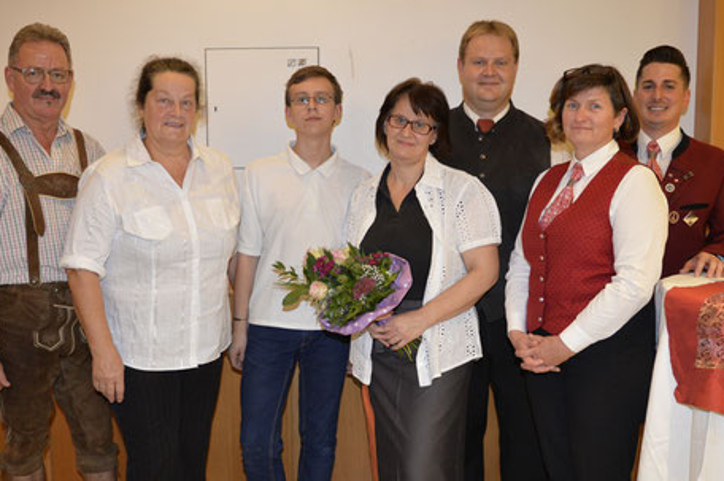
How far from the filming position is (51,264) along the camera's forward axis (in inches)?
99.5

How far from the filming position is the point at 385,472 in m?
2.33

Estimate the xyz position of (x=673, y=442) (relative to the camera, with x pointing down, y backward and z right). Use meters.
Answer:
(0.61, -2.03, 0.94)

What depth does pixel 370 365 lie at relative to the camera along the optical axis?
2.35 m

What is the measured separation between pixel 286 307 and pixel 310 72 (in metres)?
0.96

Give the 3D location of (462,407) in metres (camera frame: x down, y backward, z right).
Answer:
(0.58, -2.32, 0.35)

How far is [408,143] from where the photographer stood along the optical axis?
2.32m

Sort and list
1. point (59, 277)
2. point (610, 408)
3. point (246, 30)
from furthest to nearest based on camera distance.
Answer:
1. point (246, 30)
2. point (59, 277)
3. point (610, 408)

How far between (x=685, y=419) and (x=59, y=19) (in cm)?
320

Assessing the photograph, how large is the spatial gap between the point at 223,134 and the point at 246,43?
17.8 inches

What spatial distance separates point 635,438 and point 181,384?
1541mm

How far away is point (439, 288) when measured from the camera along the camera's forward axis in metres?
2.26

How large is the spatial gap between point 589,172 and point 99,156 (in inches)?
77.0

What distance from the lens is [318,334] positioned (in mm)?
2635

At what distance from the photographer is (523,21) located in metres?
3.23

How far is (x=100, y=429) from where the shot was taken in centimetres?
273

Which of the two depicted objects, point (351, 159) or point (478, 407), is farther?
point (351, 159)

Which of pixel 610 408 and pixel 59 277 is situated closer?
pixel 610 408

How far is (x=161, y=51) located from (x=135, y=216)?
1.38 m

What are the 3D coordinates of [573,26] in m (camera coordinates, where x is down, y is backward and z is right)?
(-1.02, -3.23, 1.01)

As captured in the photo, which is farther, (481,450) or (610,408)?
(481,450)

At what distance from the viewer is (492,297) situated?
262cm

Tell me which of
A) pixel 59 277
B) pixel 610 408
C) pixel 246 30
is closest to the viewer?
pixel 610 408
